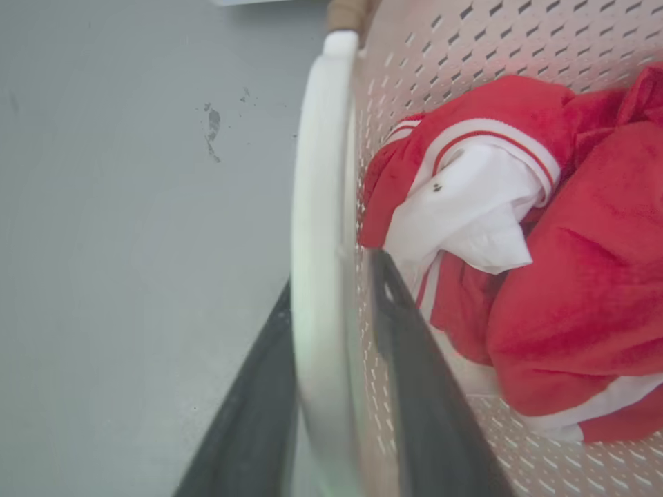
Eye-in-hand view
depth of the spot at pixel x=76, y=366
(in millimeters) About 280 mm.
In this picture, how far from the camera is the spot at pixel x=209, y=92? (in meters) The depth is 0.267 m.
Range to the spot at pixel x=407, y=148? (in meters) I'd say 0.194 m.
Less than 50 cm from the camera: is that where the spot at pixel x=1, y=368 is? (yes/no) Yes.
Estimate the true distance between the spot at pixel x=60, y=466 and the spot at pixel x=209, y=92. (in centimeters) They're about 32.6 cm apart.
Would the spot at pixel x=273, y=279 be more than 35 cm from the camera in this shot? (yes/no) No.
